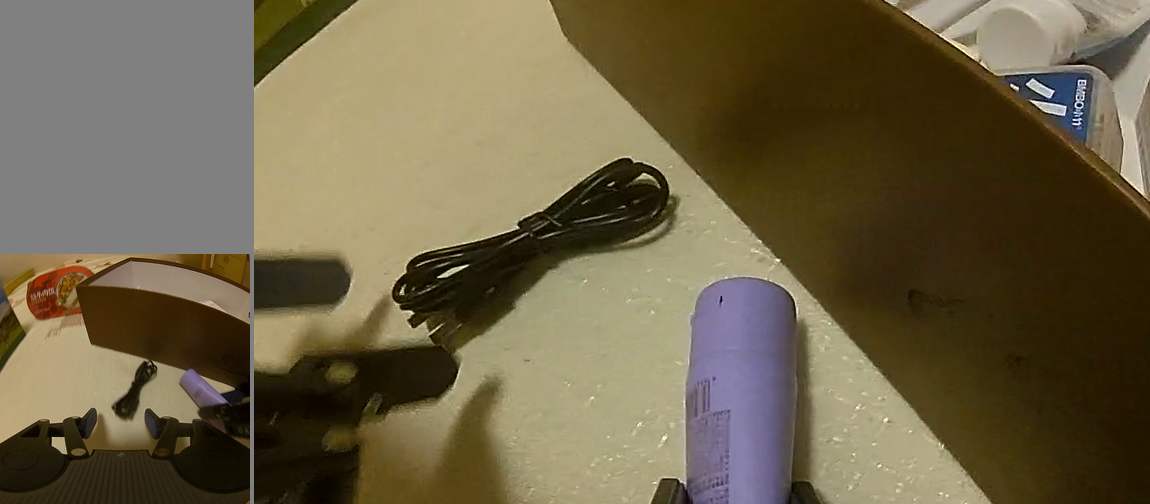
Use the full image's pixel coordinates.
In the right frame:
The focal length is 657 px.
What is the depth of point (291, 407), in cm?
11.1
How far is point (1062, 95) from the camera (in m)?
0.152
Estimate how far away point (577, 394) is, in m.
0.196
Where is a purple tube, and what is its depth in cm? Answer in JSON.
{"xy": [741, 401], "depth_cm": 13.7}
